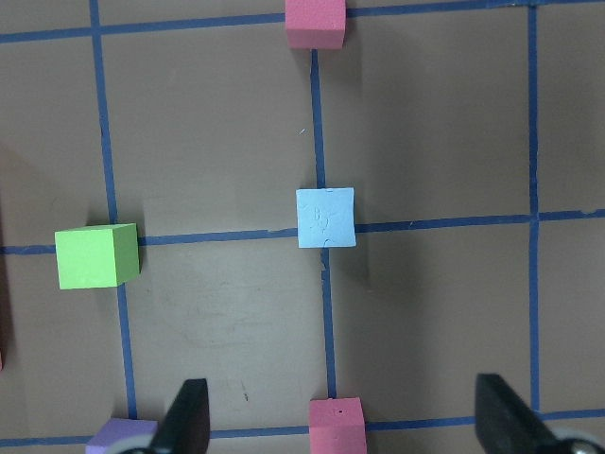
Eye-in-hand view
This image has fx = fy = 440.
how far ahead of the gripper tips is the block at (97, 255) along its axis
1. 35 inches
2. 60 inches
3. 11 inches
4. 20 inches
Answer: 3. 11 inches
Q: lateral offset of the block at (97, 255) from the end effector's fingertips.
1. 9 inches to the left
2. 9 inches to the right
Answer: 1. 9 inches to the left
